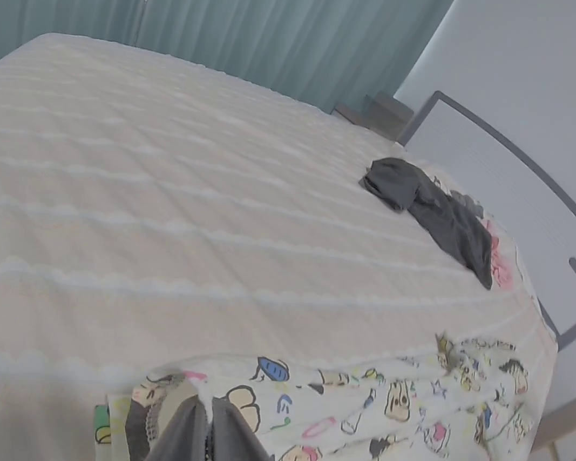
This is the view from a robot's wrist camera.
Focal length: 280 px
### depth from camera for the spot at <306, 12>
Report lengths in centimeters.
130.2

### Which sits further from the lens, the spot at <462, 213> or the spot at <48, 413>?
spot at <462, 213>

### What's the distance from my viewpoint to the spot at <350, 339> (centimeters)?
29.5

### Find the distance between the spot at <306, 12> and the spot at <32, 265>. Report lengths in centimeters.
167.1

### Depth comparison between the spot at <32, 265> and the spot at <228, 134>: which is farther?
spot at <228, 134>

### Could you tell me how far apart the spot at <350, 339> and the spot at <228, 134> really are (centimeters)?
43.8

### Depth to the spot at <344, 126>, please. Report lengths in centimeters.
130.3

